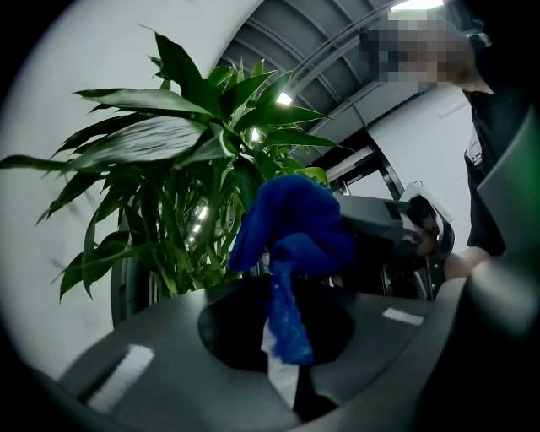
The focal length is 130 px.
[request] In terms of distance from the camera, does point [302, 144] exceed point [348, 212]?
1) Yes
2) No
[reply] 1) Yes
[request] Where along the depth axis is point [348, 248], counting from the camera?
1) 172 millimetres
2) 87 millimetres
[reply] 2) 87 millimetres
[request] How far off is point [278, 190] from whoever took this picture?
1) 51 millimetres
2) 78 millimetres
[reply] 2) 78 millimetres
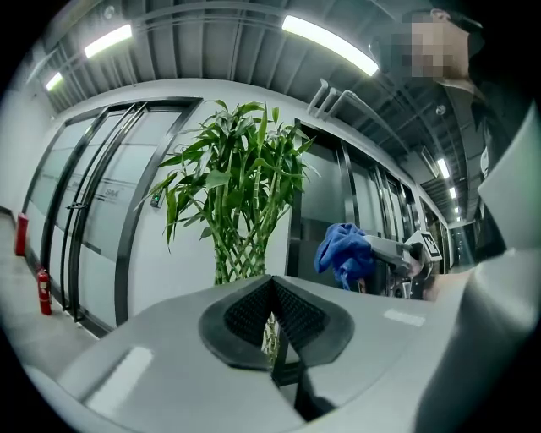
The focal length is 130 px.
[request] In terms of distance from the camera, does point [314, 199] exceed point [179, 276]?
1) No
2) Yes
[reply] 2) Yes
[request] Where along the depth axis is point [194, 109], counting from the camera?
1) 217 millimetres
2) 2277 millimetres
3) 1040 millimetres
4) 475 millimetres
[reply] 3) 1040 millimetres
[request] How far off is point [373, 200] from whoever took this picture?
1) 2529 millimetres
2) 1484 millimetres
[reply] 2) 1484 millimetres
